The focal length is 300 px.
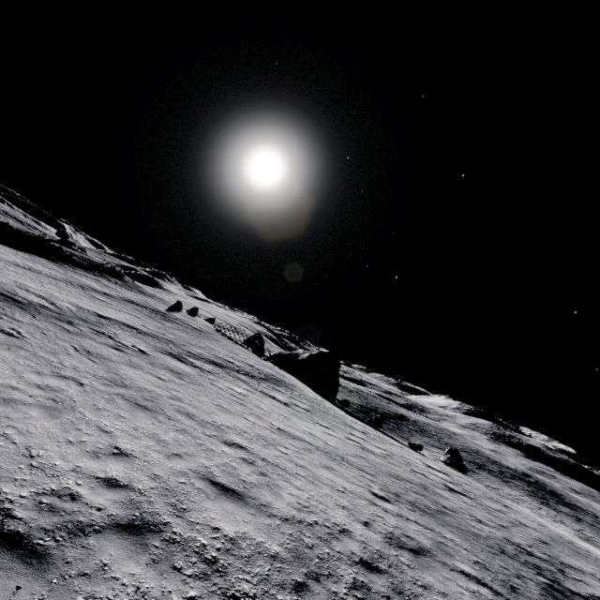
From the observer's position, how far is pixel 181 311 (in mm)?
44469

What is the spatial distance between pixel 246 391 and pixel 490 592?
13.1 m

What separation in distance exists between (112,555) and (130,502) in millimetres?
1204

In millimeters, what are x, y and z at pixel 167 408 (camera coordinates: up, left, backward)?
(-3728, 4567, -10328)

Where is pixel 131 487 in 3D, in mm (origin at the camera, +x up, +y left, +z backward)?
(-3669, 3285, -5855)

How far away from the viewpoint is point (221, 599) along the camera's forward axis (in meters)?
4.45

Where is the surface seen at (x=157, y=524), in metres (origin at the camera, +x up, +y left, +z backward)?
(-3.95, 2.50, -5.27)

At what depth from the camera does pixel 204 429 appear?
999cm

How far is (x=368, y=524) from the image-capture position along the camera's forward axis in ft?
28.6

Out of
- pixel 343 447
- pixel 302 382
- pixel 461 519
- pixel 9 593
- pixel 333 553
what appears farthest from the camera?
pixel 302 382

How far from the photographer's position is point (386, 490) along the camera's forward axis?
1206cm

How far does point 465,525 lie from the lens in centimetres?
1216

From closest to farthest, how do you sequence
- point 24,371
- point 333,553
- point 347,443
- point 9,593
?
point 9,593, point 333,553, point 24,371, point 347,443

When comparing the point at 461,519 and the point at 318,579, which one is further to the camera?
the point at 461,519

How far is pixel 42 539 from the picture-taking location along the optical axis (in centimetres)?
413

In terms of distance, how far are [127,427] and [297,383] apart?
26.1 meters

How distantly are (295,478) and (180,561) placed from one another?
5.27m

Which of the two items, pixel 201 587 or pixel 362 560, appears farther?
pixel 362 560

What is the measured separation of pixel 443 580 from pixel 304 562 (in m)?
4.35

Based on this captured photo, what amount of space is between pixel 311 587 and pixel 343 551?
1764mm

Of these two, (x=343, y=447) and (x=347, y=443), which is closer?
(x=343, y=447)

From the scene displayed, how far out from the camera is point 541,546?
45.1ft

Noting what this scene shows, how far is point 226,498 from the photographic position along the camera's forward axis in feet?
22.6
